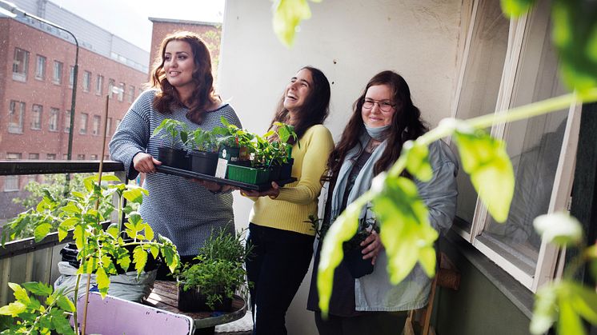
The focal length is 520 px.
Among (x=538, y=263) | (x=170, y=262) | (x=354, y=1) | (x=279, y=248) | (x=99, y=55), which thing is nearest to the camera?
(x=170, y=262)

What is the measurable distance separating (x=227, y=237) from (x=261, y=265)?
321mm

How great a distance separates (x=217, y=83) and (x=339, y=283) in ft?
6.04

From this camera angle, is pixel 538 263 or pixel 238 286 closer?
pixel 538 263

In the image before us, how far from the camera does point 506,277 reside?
6.19 ft

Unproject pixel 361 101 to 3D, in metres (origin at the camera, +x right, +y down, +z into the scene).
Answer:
(0.28, -0.29, 2.35)

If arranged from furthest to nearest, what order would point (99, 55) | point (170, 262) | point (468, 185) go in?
point (99, 55) → point (468, 185) → point (170, 262)

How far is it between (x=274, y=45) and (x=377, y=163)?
1549 mm

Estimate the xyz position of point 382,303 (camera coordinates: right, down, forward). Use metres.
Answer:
(0.33, 0.54, 2.08)

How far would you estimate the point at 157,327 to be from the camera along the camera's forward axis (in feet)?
4.49

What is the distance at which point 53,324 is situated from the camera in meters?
1.05

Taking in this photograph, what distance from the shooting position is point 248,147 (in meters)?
2.10

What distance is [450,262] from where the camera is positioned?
2.77m

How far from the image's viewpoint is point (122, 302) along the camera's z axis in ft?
4.67

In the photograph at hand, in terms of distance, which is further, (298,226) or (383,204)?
(298,226)

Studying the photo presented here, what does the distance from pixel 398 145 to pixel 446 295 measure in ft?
3.57

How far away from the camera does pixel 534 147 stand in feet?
6.15

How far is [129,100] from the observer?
21656 millimetres

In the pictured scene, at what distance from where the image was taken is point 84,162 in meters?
2.16

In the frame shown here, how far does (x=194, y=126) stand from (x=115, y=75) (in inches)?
675

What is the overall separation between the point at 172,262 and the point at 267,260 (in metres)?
1.12

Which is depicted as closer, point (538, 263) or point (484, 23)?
point (538, 263)

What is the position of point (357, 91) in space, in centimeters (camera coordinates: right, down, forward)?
(37, -48, 328)
